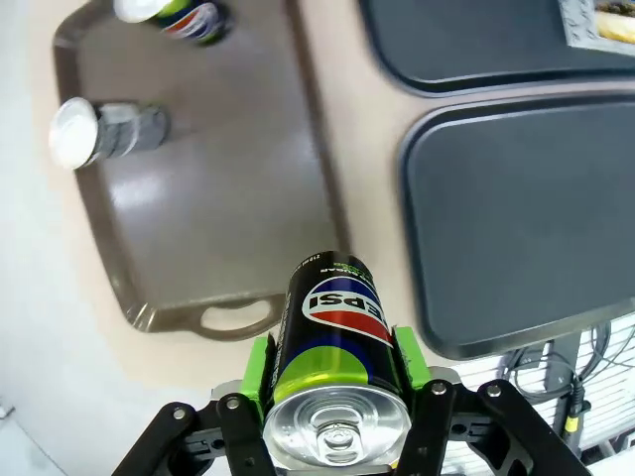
How far does the Pepsi can near 342,308 sit from the point at 284,160, in inches? Roughly is fine. Write numbers in words.
Answer: Nine inches.
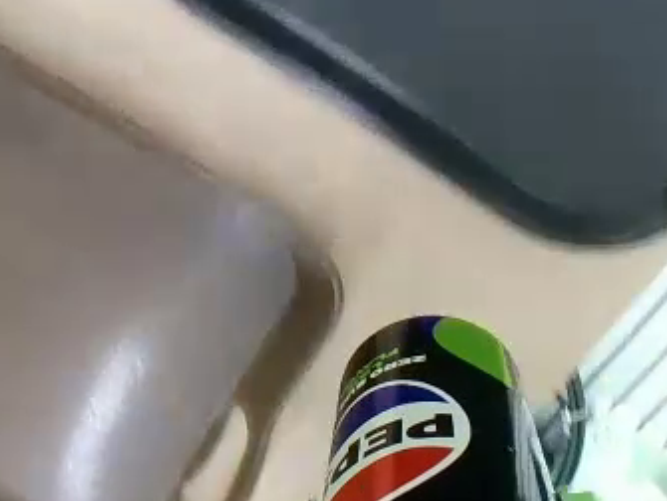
How far does the brown tray near 32,350 sit from the point at 542,8, in inches? Roughly is fine. Write numbers in words.
Answer: Eleven inches.
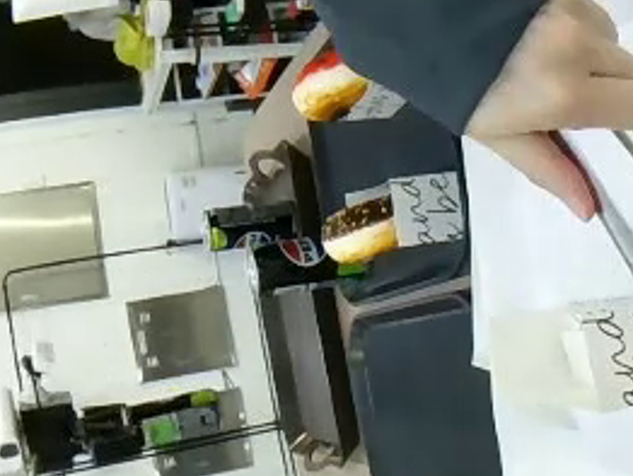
How far does the point at 368,332 sit from the point at 310,233, in inches? Roughly is fine. Write numbers in words.
Answer: Eight inches.
